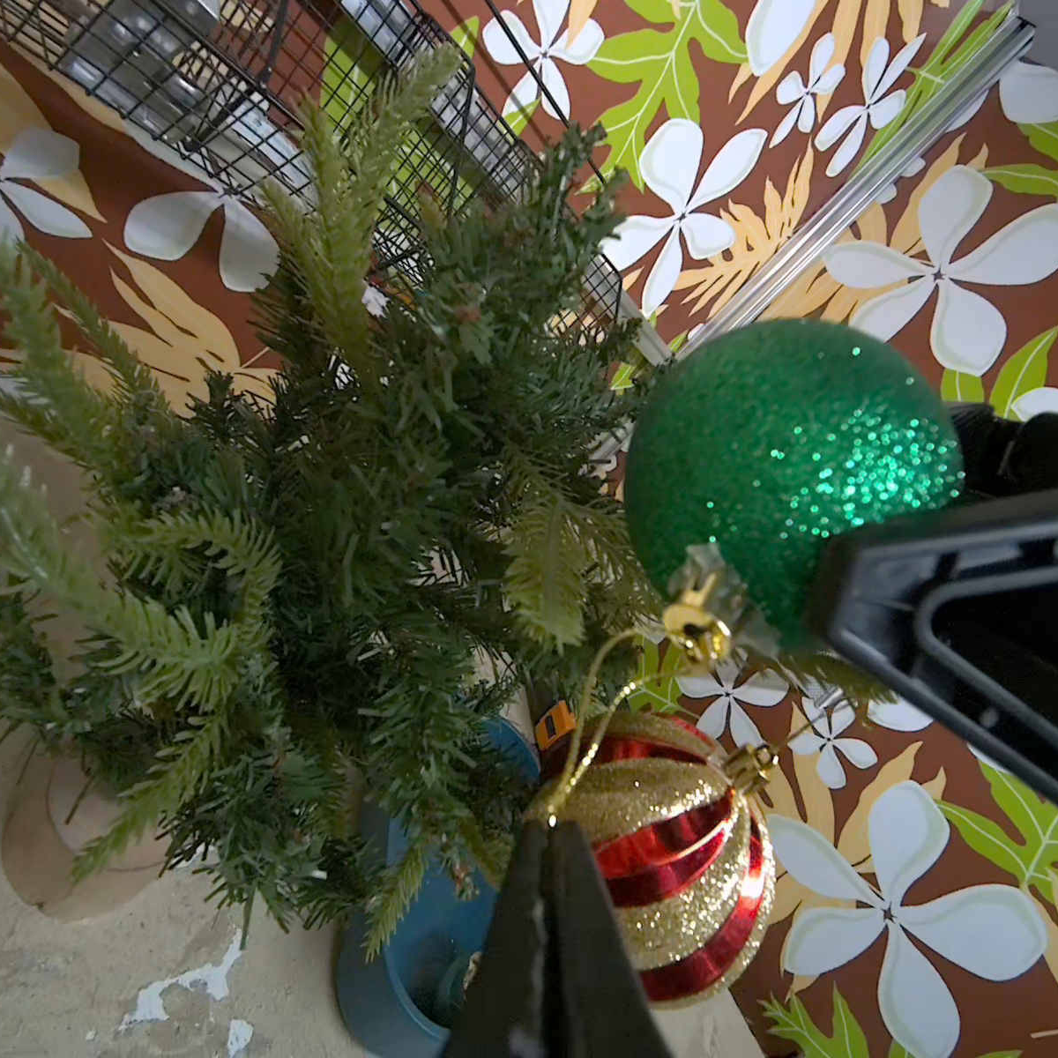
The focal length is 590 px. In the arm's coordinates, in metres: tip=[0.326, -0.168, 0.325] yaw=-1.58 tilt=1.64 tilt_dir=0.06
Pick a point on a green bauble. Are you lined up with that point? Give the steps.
Green bauble: at (795, 438)
Going straight down, the gripper lands at: (549, 857)
Gap right in the picture ≈ -0.016 m, after correcting for the viewing angle (in raw pixels, the point is right of the landing spot)
Gap up in the picture ≈ 0.016 m
Picture right, in the arm's axes = (cos(yaw), sin(yaw)) = (cos(-1.58), sin(-1.58)) = (-0.009, -1.000)
Picture up, in the arm's axes = (-sin(yaw), cos(yaw)) = (1.000, -0.009)
Move = gap right * picture right + gap up * picture up = -0.016 * (-0.009, -1.000) + 0.016 * (1.000, -0.009) = (0.016, 0.016) m
Goal = tip + move = (0.326, -0.168) + (0.016, 0.016) = (0.342, -0.152) m
Distance to move = sqrt(0.016^2 + 0.016^2) = 0.023 m
Lined up (within 0.02 m)? 0.023 >= 0.02, so no
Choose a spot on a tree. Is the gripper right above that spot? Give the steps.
Tree: at (367, 556)
Going straight down, the gripper lands at: (549, 857)
Gap right in the picture ≈ -0.044 m
Gap up in the picture ≈ 0.092 m
Picture right, in the arm's axes = (cos(yaw), sin(yaw)) = (cos(-1.58), sin(-1.58)) = (-0.009, -1.000)
Picture up, in the arm's axes = (-sin(yaw), cos(yaw)) = (1.000, -0.009)
Move = gap right * picture right + gap up * picture up = -0.044 * (-0.009, -1.000) + 0.092 * (1.000, -0.009) = (0.092, 0.043) m
Goal = tip + move = (0.326, -0.168) + (0.092, 0.043) = (0.418, -0.125) m
Distance to move = sqrt(0.092^2 + 0.043^2) = 0.102 m
Lined up (within 0.02 m)? 0.102 >= 0.02, so no
